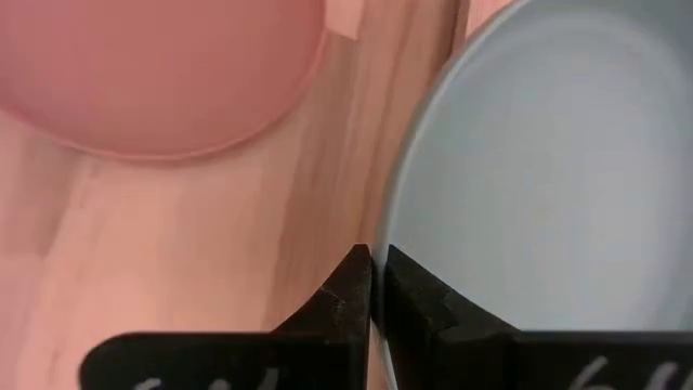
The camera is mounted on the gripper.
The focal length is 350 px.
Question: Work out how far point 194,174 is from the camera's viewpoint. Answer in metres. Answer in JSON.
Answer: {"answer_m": 0.19}

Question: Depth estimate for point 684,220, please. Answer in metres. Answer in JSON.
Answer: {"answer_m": 0.16}

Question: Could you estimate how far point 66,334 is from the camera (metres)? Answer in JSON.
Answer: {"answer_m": 0.17}

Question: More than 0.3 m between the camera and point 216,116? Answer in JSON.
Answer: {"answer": false}

